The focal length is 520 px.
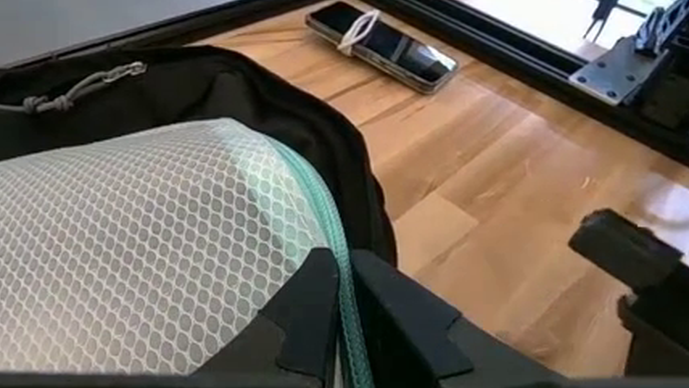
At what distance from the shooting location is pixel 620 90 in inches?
21.20

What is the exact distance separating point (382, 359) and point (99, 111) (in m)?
0.326

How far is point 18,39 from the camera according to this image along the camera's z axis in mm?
1699

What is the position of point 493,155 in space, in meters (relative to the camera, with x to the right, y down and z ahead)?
(0.125, -0.033, 0.462)

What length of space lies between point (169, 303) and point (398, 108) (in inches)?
15.07

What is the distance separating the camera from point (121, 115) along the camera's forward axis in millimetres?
340

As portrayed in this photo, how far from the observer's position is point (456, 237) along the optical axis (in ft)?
1.240

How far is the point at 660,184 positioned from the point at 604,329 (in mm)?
199

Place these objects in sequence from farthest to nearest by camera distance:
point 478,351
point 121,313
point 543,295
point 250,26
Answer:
point 250,26
point 543,295
point 121,313
point 478,351

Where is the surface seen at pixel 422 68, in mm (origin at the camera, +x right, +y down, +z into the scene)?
(75, -123, 522)

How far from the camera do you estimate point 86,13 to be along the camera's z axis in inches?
75.09

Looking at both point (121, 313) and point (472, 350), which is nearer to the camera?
point (472, 350)

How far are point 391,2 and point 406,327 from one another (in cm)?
60.6

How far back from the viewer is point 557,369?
319mm

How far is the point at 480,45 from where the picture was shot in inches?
23.16

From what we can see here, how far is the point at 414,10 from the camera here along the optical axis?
0.614 m

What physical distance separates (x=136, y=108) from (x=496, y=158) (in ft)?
0.973

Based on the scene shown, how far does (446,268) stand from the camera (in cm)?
35.5

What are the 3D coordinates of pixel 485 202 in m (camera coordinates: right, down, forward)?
(0.106, 0.006, 0.414)

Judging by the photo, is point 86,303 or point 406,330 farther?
point 86,303

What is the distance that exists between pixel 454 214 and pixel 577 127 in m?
0.207

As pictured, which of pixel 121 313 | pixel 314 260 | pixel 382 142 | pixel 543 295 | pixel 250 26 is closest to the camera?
pixel 314 260

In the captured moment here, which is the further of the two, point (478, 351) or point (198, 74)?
point (198, 74)
